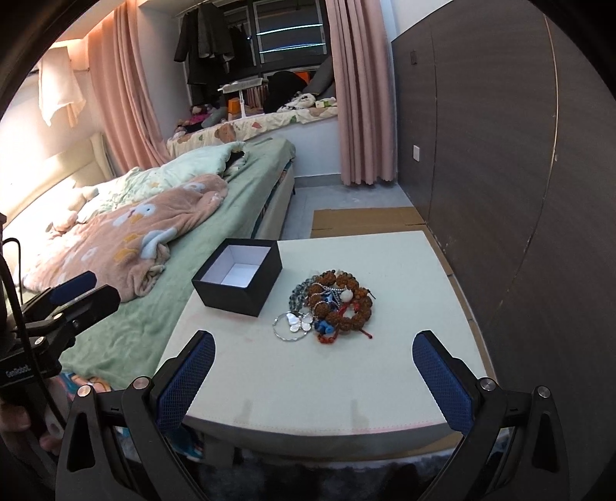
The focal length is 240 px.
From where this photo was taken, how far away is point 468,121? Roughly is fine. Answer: Point 468,121 is at a depth of 607 mm.
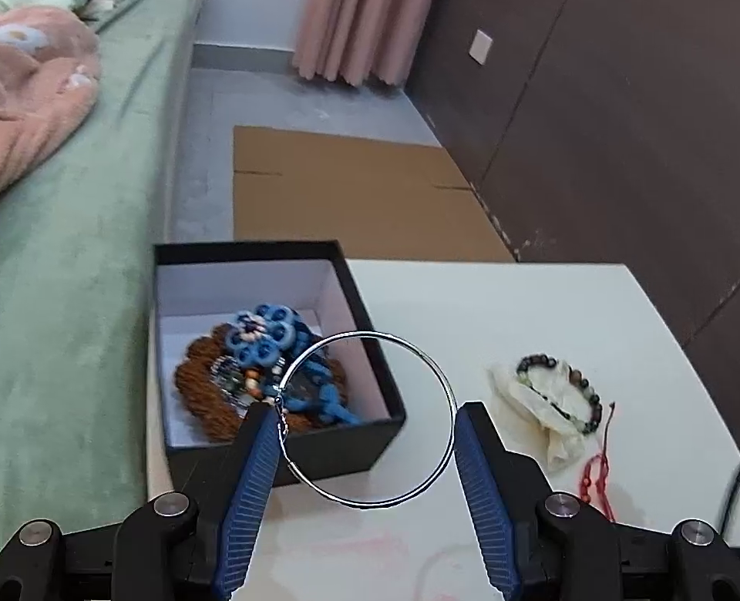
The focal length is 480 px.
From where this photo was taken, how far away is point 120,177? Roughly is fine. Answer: Point 120,177 is at a depth of 353 mm.
